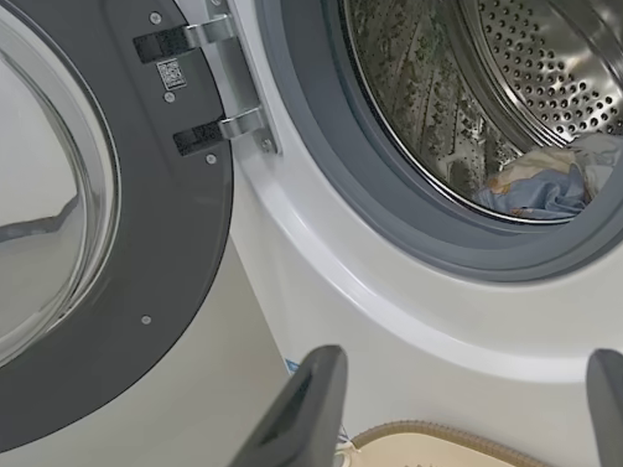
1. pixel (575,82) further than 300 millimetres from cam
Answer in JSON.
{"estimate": true}
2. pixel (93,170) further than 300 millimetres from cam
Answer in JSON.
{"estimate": true}
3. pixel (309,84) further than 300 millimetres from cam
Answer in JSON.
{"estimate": true}
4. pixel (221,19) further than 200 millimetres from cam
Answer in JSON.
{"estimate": true}
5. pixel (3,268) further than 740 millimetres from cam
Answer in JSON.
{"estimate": false}
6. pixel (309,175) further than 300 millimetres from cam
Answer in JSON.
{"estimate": true}
